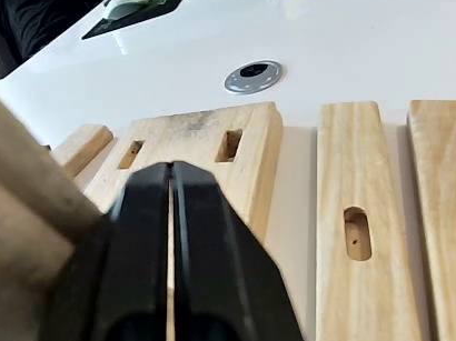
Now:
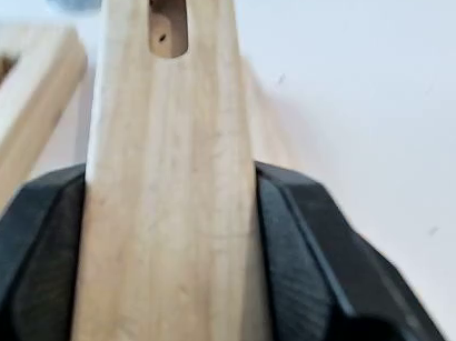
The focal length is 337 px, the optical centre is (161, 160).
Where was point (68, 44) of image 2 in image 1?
[271, 113]
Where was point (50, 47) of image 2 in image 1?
[261, 119]
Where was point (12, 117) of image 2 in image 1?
[255, 170]
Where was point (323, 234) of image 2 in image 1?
on the gripper
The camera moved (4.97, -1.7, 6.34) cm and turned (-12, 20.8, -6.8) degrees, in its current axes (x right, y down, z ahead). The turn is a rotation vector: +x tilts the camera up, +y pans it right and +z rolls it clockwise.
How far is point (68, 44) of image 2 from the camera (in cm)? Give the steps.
In image 1: (271, 113)
Lens distortion: small
With the camera's turn undone = (271, 113) rotated by (12, -20.8, 6.8) degrees = (156, 48)
Parallax in x = 156 - 68 = 88 px
Pixels from centre = 156 - 161 = -5 px
Depth = (focal length * move right - pixels from centre * move ahead) / parallax = (337 * 4.97 - (-5) * 6.34) / 88 = (1674.89 - (-31.7)) / 88 = 1706.59 / 88 = 19.4 cm
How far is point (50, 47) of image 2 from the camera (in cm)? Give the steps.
In image 1: (261, 119)
Lens distortion: small
With the camera's turn undone = (261, 119) rotated by (12, -20.8, 6.8) degrees = (146, 52)
Parallax in x = 146 - 50 = 96 px
Pixels from centre = 146 - 161 = -15 px
Depth = (focal length * move right - pixels from centre * move ahead) / parallax = (337 * 4.97 - (-15) * 6.34) / 96 = (1674.89 - (-95.1)) / 96 = 1769.99 / 96 = 18.4 cm
